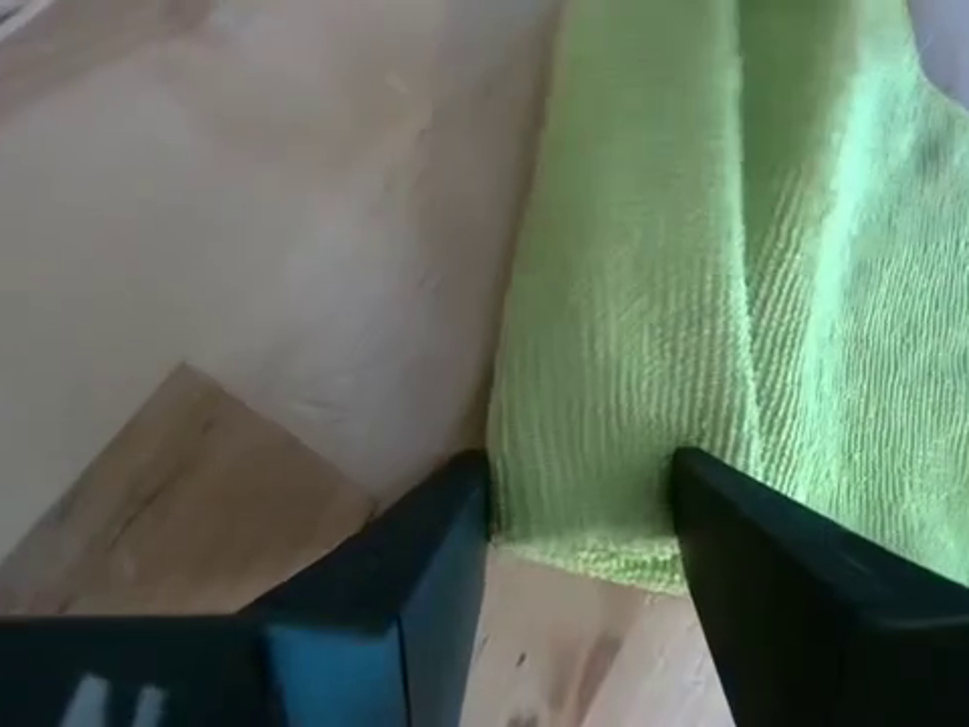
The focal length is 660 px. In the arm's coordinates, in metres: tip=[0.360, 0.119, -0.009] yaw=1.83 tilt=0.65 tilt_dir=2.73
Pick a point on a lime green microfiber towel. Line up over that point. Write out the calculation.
Lime green microfiber towel: at (824, 295)
Spot straight below the gripper: (582, 477)
Error right in the image ≈ 0.059 m
Error up in the image ≈ 0.037 m
Image right, in the arm's axes = (cos(yaw), sin(yaw)) = (cos(1.83), sin(1.83)) = (-0.256, 0.967)
Image up, in the arm's axes = (-sin(yaw), cos(yaw)) = (-0.967, -0.256)
Move = error right × image right + error up × image up = 0.059 × (-0.256, 0.967) + 0.037 × (-0.967, -0.256) = (-0.051, 0.048) m
Target = tip + move = (0.360, 0.119) + (-0.051, 0.048) = (0.309, 0.167) m
Length of the move = √((-0.051)² + 0.048²) = 0.070 m
Already lined up (within 0.02 m)? 0.070 ≥ 0.02, so no
